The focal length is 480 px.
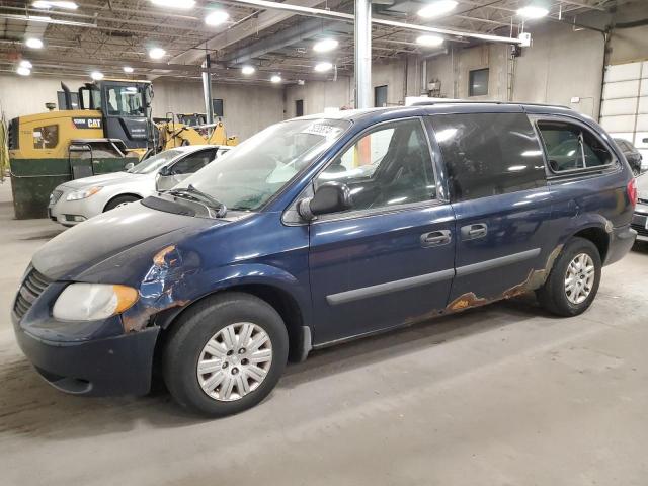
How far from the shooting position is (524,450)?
7.30 ft

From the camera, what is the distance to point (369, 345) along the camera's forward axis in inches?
132

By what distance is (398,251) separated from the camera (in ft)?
9.04

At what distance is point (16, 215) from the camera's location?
951cm

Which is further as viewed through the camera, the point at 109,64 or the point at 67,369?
the point at 109,64

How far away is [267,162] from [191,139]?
10.8 m

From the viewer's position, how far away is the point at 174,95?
25.0 m

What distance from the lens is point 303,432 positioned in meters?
2.38

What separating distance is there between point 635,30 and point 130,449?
14211 millimetres

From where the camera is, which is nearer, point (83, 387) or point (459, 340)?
point (83, 387)

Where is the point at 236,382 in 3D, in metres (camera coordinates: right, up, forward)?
(-0.45, -0.71, 2.48)

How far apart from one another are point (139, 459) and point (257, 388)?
0.64 meters

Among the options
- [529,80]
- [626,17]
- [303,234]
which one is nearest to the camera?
[303,234]

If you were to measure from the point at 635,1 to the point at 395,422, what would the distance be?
13646 mm

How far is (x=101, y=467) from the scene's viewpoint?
2145mm

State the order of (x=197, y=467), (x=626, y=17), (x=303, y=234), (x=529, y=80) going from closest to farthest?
1. (x=197, y=467)
2. (x=303, y=234)
3. (x=626, y=17)
4. (x=529, y=80)

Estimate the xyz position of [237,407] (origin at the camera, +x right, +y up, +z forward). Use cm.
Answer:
(-45, -85, 250)

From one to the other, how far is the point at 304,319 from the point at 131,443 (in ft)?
3.36

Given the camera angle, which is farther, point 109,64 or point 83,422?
point 109,64

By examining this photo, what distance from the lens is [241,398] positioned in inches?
98.7

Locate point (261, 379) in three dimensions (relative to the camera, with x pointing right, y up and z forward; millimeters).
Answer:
(-327, -716, 2541)

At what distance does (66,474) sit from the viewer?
2.10 metres

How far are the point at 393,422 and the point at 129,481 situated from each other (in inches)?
49.2
